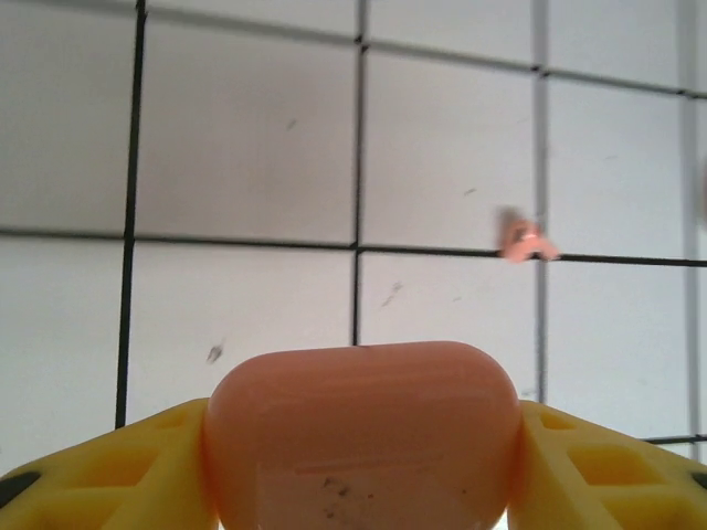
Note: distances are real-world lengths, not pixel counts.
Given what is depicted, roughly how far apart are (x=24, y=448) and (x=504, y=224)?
0.771 feet

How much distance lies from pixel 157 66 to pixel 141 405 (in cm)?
14.7

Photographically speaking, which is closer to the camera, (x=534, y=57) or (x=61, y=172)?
(x=61, y=172)

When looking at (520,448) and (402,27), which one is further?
(402,27)

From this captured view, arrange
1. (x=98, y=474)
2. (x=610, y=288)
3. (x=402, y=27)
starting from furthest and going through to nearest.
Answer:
(x=610, y=288) > (x=402, y=27) > (x=98, y=474)

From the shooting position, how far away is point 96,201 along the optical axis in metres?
0.183

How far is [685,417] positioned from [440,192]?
192mm

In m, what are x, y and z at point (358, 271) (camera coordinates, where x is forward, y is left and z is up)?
(0.206, -0.003, -0.002)

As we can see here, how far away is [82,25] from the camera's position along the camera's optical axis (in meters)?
0.184

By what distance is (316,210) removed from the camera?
20.3cm

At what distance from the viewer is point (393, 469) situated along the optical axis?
73 millimetres

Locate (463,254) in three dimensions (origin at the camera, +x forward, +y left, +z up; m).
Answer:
(0.219, -0.056, 0.006)

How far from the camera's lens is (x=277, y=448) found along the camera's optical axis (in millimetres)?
72

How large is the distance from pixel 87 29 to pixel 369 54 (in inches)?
4.91

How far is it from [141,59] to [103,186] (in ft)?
0.192

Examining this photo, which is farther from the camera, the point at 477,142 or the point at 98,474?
the point at 477,142

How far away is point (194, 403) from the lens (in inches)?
3.41

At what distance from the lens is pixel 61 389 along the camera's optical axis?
0.177 m

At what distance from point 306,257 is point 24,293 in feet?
0.380

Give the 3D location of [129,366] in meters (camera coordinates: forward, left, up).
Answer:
(0.183, 0.093, -0.042)

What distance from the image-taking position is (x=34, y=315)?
0.176 metres

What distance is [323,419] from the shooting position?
0.072 metres

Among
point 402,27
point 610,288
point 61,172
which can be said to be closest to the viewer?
point 61,172
